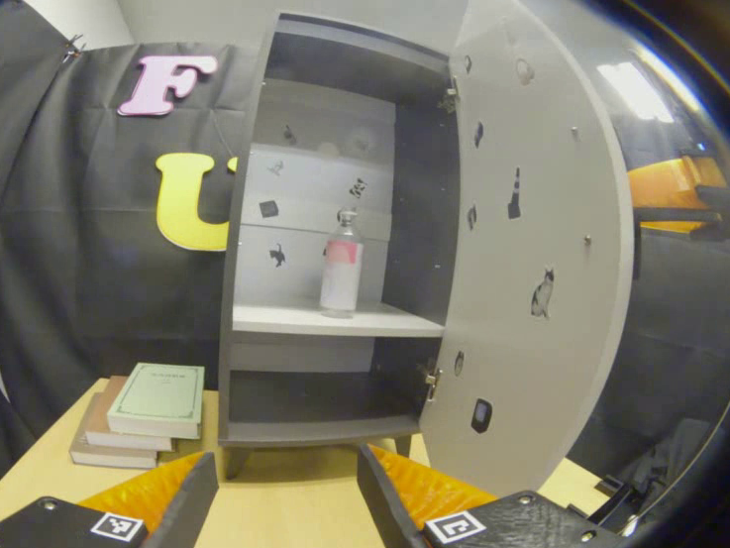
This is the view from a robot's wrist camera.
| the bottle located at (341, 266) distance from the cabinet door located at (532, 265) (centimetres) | 30 |
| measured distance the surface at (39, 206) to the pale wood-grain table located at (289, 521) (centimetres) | 114 |
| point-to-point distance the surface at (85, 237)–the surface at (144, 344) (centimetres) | 41 |
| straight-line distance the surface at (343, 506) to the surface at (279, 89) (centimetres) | 107 |
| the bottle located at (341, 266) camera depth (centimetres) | 53 |
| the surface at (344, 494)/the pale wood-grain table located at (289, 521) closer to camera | pale wood-grain table located at (289, 521) |
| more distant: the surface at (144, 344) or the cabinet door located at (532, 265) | surface at (144, 344) |
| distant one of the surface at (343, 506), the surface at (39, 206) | surface at (39, 206) |
